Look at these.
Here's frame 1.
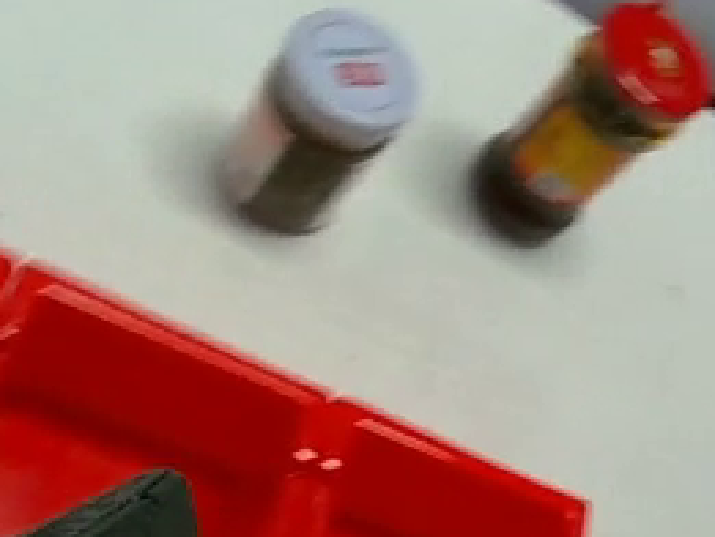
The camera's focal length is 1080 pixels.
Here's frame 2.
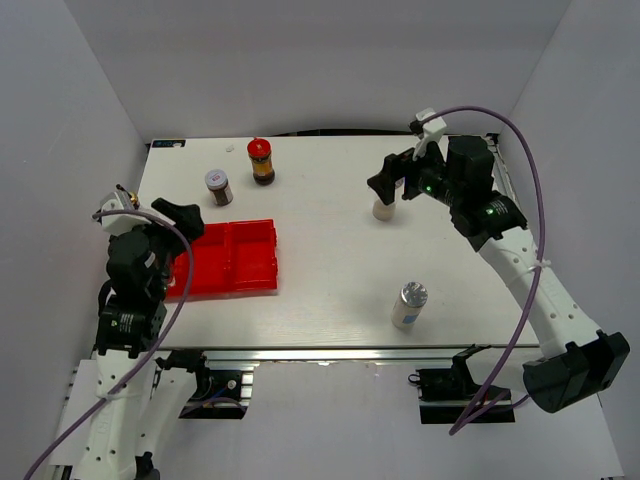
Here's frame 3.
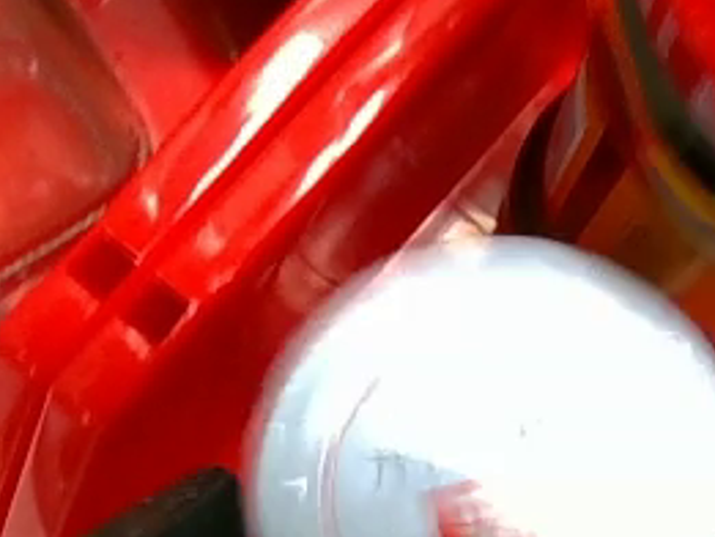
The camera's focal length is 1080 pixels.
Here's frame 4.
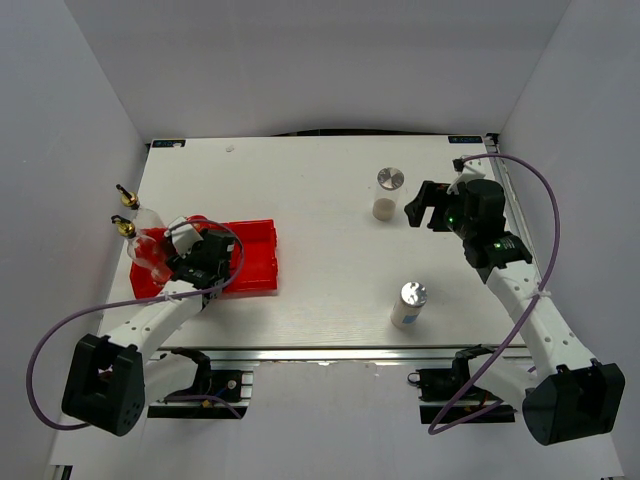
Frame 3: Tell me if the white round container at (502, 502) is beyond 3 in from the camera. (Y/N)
Y.
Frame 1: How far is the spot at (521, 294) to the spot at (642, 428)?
4 in.
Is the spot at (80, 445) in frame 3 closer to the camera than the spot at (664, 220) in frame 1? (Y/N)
Y.
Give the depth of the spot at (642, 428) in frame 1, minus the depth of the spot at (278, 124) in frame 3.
17 in.
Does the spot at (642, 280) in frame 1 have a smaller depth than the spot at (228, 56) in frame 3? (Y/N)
N.
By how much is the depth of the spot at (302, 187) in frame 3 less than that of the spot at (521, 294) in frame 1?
17 in.
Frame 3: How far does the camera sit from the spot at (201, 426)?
8 in.
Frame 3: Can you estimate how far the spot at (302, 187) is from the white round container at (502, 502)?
2 in.
